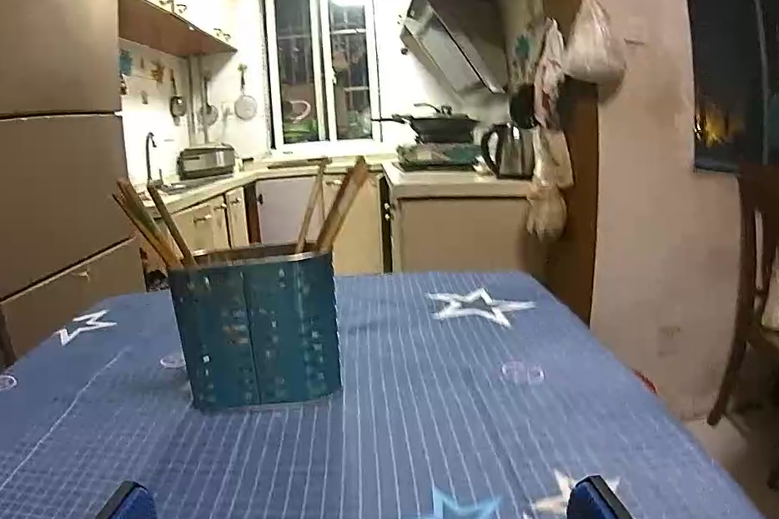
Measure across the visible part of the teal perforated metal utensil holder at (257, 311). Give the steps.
Physical size ≈ 14.6 cm
Opposite edges: (179, 333), (336, 318)
Size in pixels = √((336 − 179)² + (333 − 318)²) = 158 px
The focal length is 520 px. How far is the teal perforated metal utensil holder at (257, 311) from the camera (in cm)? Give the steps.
Depth = focal length × physical size ÷ size in pixels = 520 × 14.6 ÷ 158 = 48.1 cm
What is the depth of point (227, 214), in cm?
243.1
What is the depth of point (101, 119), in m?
1.100
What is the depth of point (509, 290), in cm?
77.3
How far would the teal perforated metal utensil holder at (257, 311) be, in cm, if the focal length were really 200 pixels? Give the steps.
Depth = focal length × physical size ÷ size in pixels = 200 × 14.6 ÷ 158 = 18.5 cm
